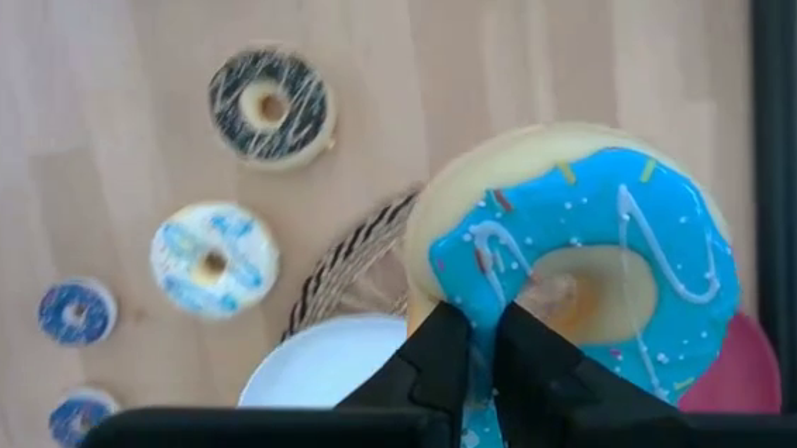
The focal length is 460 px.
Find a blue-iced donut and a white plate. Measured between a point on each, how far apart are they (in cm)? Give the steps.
Blue-iced donut: at (78, 307), depth ≈ 31.9 cm
White plate: at (324, 361), depth ≈ 32.5 cm
Gap in the image plane ≈ 17.8 cm
Depth gap = 32.5 - 31.9 = 0.6 cm
Straight-line distance = √(gap in the image plane² + depth gap²) = √(17.8² + 0.6²) = 17.8 cm
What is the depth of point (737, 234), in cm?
35.2
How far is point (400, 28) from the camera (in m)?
0.317
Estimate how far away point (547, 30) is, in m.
0.321
